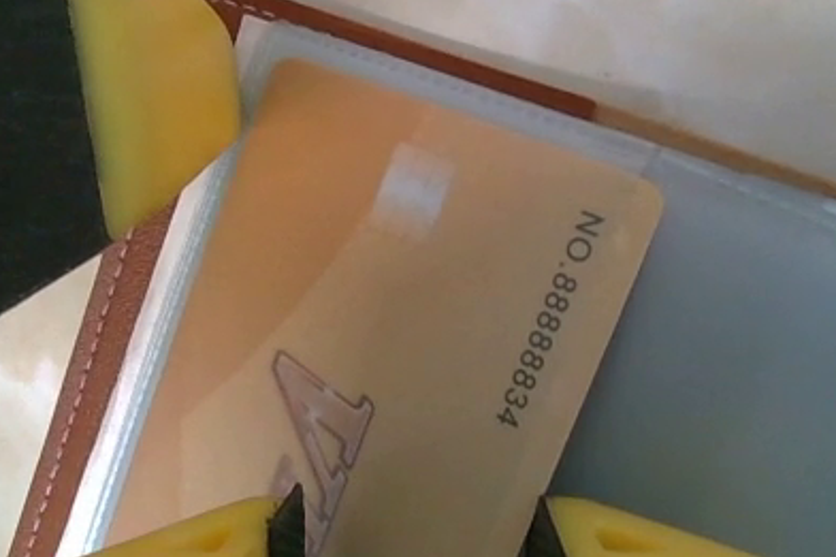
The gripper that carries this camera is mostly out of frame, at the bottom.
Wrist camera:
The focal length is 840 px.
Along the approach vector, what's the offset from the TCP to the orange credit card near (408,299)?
around 1.8cm

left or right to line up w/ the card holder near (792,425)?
right

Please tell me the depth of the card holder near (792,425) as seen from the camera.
around 9.1cm

